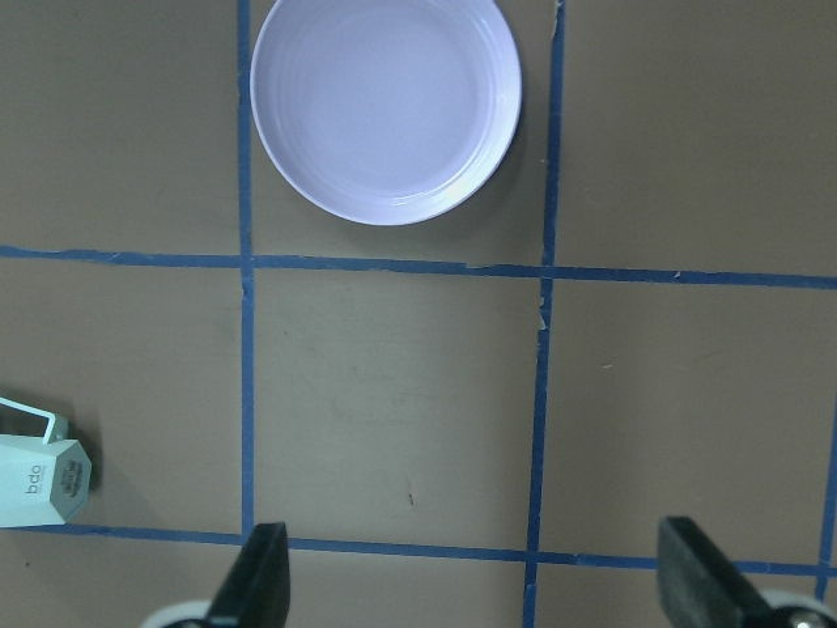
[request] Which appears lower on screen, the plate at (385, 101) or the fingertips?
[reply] The fingertips are lower in the photo.
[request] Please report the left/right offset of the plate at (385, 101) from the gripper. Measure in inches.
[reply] Approximately 1.7 inches to the left.
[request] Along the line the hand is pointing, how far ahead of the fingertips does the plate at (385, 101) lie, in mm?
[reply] 335 millimetres along the approach axis.
